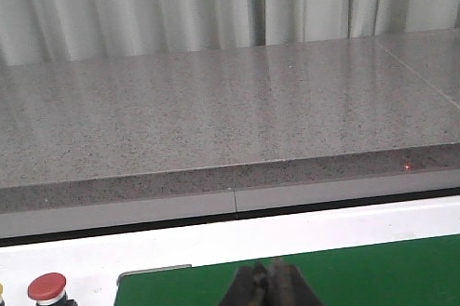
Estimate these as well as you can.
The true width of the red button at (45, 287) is 4 centimetres.
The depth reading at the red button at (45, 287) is 47 centimetres.
